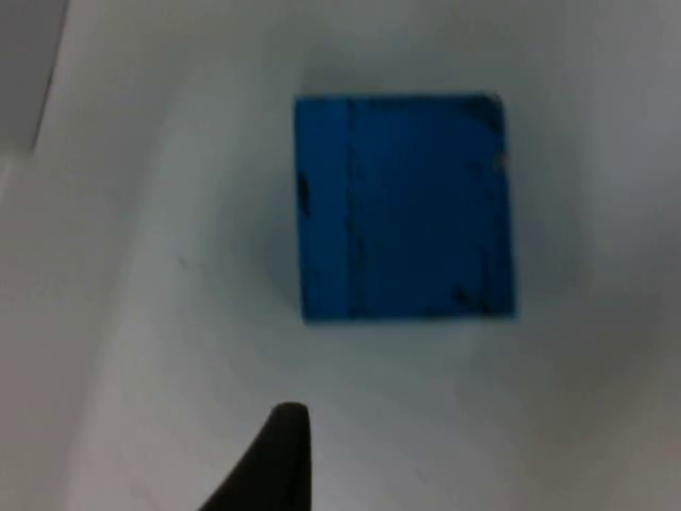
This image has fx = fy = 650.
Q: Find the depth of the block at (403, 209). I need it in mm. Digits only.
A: 156
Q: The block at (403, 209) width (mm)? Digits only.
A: 51
